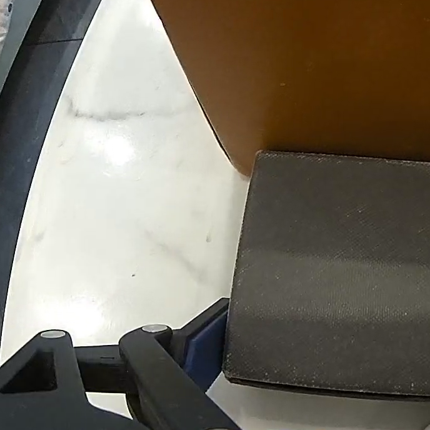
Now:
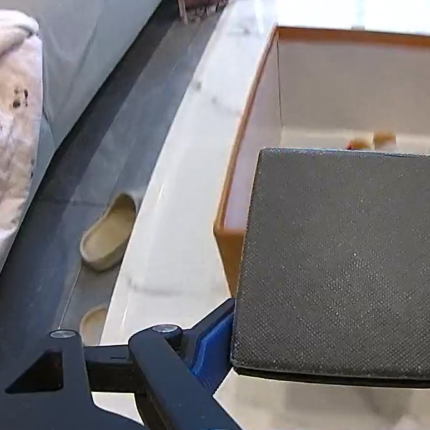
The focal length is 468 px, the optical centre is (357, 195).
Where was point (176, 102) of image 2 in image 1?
out of view
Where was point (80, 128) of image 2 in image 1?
out of view
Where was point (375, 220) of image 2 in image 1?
moved
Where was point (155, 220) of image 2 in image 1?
[117, 13]
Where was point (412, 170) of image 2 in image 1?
moved
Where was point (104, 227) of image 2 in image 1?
hidden
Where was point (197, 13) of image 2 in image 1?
out of view
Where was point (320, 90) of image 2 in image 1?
out of view
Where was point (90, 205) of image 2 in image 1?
hidden
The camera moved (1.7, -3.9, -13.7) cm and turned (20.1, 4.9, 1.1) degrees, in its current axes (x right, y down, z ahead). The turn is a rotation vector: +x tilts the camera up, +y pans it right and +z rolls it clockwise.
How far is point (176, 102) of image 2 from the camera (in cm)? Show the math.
Match in image 1: out of view, so can't triangulate
Depth ≈ 108.9 cm
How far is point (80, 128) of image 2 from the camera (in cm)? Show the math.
Match in image 1: out of view, so can't triangulate
Depth ≈ 99.9 cm
